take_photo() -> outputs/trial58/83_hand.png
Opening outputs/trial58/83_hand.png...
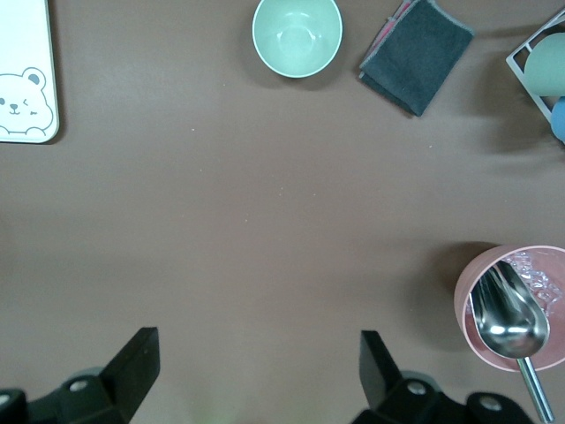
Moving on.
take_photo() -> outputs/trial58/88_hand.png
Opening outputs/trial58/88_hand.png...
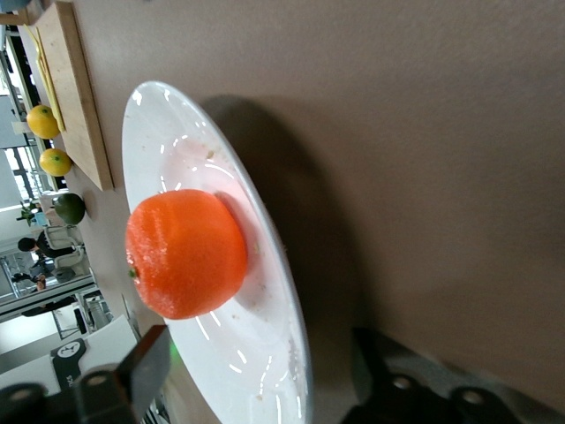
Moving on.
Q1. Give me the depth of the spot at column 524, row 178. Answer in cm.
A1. 8.4

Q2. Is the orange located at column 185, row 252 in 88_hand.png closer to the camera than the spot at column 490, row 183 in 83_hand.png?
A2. Yes

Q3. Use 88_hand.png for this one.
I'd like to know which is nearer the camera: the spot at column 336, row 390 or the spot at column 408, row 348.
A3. spot at column 408, row 348

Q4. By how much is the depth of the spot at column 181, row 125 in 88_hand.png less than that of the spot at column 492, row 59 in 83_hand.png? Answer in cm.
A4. 31.8

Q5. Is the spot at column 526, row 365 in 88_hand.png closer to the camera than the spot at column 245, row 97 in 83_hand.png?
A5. Yes

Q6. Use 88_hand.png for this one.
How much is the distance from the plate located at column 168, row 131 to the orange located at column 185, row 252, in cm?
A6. 8.2

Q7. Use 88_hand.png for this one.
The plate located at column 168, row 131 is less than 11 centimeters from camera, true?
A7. No

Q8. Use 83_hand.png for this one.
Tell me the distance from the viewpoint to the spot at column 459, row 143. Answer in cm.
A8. 53.3

